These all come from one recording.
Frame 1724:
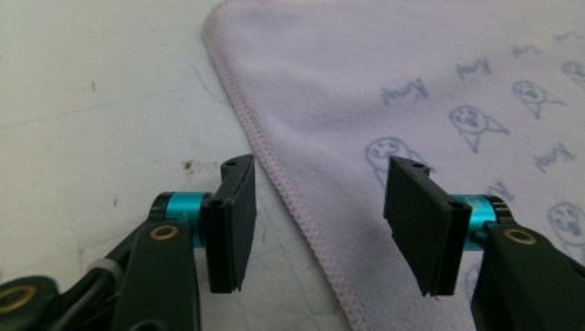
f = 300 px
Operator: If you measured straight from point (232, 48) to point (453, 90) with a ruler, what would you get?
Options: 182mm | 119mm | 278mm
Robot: 119mm
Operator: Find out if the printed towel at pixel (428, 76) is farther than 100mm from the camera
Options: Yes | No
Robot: Yes
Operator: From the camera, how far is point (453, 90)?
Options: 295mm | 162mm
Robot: 162mm
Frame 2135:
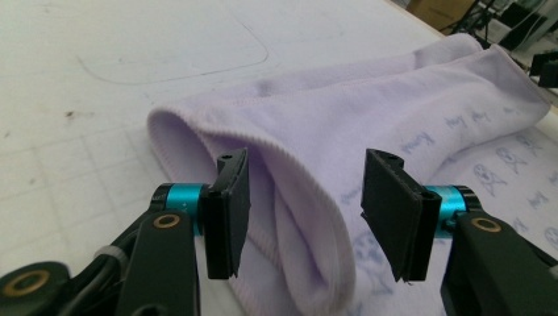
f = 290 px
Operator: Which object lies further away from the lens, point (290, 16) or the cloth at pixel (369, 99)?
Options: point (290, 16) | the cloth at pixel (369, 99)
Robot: point (290, 16)
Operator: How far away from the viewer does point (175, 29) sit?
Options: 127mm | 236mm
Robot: 236mm
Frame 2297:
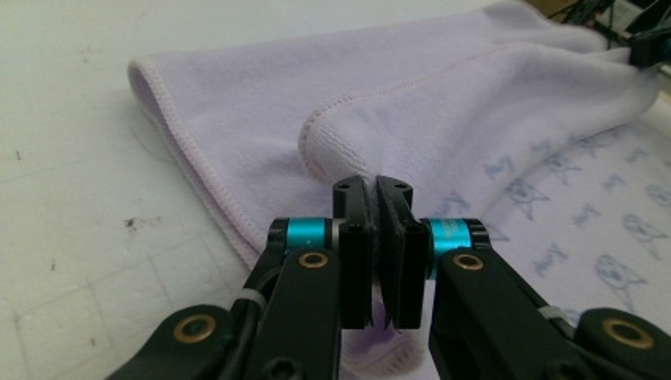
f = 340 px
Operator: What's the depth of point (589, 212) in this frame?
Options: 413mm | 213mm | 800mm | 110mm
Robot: 213mm
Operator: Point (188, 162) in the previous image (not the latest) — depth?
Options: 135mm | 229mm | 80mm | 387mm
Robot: 135mm
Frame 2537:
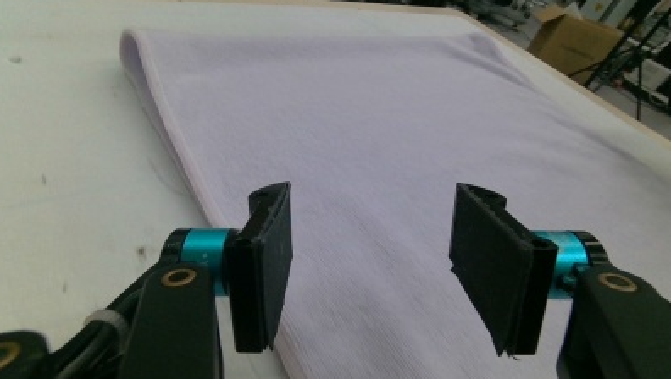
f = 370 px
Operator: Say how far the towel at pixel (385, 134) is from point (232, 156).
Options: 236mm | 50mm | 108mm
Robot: 108mm
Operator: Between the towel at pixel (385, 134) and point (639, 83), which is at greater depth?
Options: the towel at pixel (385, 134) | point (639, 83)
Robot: point (639, 83)
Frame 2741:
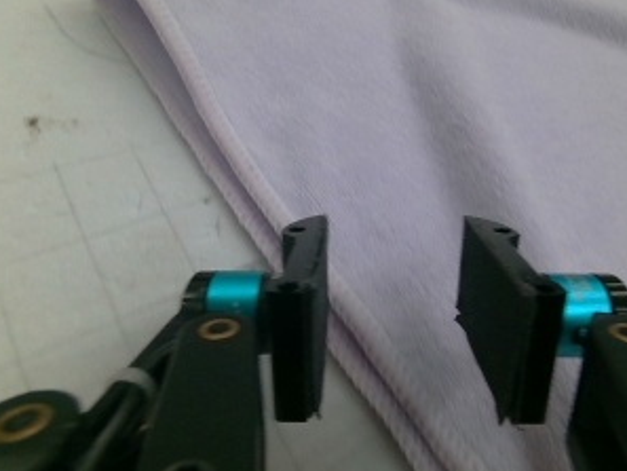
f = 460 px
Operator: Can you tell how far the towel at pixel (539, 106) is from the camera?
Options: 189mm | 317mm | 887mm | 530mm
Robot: 189mm
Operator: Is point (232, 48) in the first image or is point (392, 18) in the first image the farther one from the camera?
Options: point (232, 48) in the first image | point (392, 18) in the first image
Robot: point (392, 18) in the first image
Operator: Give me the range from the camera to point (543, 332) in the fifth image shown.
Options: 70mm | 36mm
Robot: 70mm
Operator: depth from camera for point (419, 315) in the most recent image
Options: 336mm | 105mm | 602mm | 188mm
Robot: 105mm
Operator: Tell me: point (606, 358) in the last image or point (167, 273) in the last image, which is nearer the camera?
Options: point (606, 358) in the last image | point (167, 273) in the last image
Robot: point (606, 358) in the last image
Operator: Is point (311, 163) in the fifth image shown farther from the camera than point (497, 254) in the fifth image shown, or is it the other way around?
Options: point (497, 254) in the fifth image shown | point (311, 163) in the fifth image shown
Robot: point (311, 163) in the fifth image shown
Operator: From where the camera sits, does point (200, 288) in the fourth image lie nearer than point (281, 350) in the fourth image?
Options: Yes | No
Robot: Yes
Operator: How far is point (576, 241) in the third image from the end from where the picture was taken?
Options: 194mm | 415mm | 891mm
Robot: 194mm
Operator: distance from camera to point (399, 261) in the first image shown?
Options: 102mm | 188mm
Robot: 102mm
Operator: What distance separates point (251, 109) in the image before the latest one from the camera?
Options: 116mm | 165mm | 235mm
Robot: 235mm
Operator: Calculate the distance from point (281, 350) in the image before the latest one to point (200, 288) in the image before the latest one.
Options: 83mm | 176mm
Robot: 83mm
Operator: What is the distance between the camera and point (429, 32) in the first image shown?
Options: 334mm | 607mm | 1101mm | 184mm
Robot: 184mm
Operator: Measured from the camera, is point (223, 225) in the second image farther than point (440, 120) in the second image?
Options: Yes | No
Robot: No
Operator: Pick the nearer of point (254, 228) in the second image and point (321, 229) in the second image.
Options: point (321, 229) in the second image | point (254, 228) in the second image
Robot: point (321, 229) in the second image
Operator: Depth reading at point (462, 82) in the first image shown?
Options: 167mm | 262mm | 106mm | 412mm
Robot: 167mm
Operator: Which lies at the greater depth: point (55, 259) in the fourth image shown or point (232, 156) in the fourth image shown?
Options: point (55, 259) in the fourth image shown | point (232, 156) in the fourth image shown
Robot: point (232, 156) in the fourth image shown
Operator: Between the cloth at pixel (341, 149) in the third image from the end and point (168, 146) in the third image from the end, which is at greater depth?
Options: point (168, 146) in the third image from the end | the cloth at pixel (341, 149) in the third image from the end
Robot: point (168, 146) in the third image from the end
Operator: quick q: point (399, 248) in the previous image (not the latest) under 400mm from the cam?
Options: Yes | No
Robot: Yes
